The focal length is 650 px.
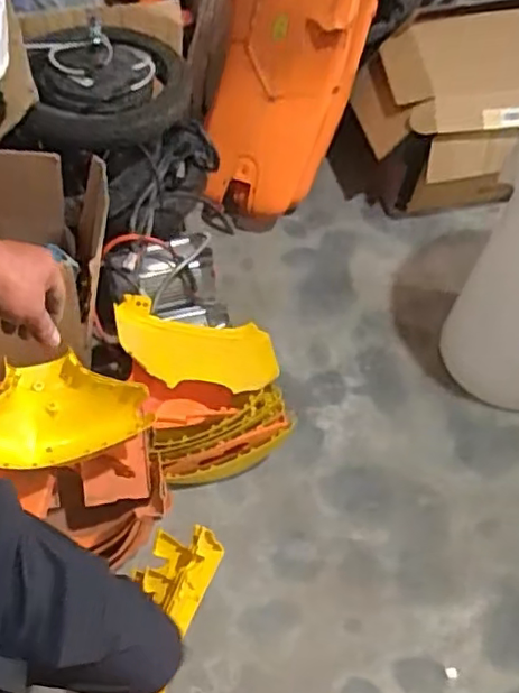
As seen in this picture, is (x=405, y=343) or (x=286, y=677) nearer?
(x=286, y=677)

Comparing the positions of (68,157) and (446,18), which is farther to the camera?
(446,18)

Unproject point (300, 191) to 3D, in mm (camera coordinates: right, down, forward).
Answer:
(80, -357, 1876)

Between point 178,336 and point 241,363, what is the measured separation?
5.59 inches

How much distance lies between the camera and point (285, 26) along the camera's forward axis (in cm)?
174.8

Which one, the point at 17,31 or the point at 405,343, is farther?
the point at 405,343

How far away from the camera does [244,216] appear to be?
191.0 cm

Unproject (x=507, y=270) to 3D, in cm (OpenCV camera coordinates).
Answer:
(45.7, -11.4, 148.0)

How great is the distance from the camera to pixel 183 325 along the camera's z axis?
4.732 ft

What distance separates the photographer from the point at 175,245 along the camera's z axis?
1.511 metres

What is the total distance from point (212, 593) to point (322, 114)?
3.768ft

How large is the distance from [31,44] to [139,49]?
0.222 metres

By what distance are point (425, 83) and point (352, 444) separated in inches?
33.94

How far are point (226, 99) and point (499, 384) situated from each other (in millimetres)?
938

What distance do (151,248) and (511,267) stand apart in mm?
705

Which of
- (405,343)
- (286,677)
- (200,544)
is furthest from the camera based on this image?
(405,343)

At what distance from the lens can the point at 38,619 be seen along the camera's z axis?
53.8cm

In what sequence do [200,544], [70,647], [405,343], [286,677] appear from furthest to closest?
[405,343]
[286,677]
[200,544]
[70,647]

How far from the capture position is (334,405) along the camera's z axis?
163.7 centimetres

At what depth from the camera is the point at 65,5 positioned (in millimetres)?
1576

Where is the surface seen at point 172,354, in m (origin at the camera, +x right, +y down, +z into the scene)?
(-0.180, 0.024, 1.351)

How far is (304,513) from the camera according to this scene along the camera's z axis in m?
1.440

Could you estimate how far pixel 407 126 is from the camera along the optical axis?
1845 mm
